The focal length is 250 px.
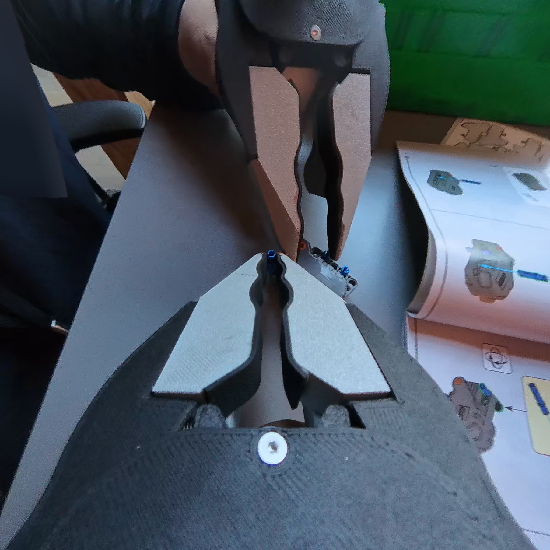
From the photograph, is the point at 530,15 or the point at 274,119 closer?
the point at 274,119

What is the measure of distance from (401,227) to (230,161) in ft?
0.534

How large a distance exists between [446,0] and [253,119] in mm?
188

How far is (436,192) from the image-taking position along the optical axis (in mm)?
189

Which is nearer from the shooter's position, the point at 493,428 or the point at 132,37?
the point at 493,428

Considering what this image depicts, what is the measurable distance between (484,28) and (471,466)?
0.953ft

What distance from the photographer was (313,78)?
0.486 ft

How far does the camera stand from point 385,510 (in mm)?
41

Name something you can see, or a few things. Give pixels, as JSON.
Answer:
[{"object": "small blue pin", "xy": [270, 255]}]

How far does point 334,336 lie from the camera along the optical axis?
81 mm

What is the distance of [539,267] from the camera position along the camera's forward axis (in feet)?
0.471

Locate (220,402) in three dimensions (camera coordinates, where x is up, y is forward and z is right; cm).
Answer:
(-3.5, 6.6, -1.5)

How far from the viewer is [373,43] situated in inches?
5.32

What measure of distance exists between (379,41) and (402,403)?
0.579 feet

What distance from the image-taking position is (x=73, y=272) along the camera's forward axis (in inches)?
8.34

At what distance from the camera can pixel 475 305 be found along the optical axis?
0.139 meters

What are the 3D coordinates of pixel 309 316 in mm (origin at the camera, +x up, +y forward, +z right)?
(-15, 90, 12)

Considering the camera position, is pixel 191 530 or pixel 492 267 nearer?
pixel 191 530
